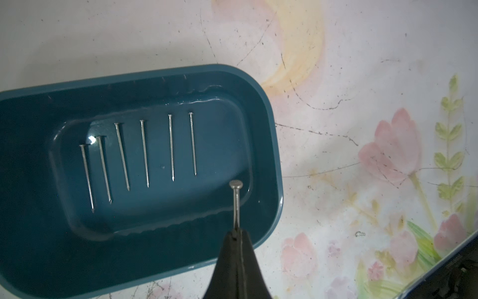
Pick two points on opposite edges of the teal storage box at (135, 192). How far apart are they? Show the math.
Physical span ≈ 16.6 cm
Endpoints: (120, 75), (147, 282)
Apparent span = √((147 − 120)² + (282 − 75)²) = 209 px
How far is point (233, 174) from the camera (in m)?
0.22
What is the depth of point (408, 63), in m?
0.24
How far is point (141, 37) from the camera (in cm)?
18.8
